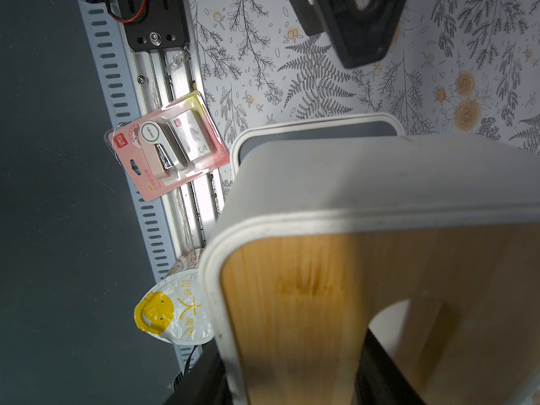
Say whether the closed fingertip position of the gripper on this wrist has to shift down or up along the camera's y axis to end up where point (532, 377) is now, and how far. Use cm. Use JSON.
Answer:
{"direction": "down", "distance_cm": 1.8}

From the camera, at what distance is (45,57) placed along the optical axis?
0.31 meters

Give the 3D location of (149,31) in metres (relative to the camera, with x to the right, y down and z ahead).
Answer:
(-0.146, -0.196, 0.296)

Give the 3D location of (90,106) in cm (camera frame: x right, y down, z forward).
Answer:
(-23.4, -11.8, 32.4)

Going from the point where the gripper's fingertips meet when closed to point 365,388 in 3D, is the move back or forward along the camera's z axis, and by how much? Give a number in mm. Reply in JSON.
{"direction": "back", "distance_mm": 21}

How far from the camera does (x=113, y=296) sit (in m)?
0.39

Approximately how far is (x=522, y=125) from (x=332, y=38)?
0.45 m

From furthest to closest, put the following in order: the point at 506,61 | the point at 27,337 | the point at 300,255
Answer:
1. the point at 27,337
2. the point at 506,61
3. the point at 300,255

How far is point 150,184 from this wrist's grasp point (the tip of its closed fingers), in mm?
311

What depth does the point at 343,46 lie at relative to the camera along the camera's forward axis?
0.235 feet

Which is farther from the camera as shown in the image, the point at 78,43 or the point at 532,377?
the point at 78,43

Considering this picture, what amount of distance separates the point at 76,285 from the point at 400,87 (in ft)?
1.84

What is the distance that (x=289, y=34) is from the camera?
0.985 feet

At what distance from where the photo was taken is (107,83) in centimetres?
31.8

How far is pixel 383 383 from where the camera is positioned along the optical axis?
6.3 cm

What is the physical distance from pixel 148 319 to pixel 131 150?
0.673ft

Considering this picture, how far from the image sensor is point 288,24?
0.30 meters

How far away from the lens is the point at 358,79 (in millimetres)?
310

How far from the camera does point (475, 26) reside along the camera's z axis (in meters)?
0.29

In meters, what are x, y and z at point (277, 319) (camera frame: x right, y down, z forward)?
(0.002, 0.031, 0.065)

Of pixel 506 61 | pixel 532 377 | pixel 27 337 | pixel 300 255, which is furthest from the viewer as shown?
pixel 27 337

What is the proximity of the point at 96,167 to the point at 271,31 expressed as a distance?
11.68 inches

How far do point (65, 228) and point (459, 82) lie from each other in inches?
23.98

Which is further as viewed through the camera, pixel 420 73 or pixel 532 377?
pixel 420 73

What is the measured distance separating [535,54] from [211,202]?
1.703 feet

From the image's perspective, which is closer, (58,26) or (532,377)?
(532,377)

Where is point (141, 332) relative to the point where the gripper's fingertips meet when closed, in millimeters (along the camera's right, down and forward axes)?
(-223, 151, 306)
